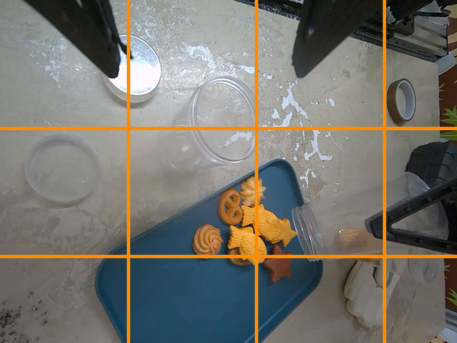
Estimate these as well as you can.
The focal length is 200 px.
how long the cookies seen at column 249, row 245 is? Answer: 61 millimeters
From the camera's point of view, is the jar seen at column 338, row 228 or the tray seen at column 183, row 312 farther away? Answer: the tray
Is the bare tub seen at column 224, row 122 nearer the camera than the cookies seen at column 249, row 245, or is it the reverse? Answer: the bare tub
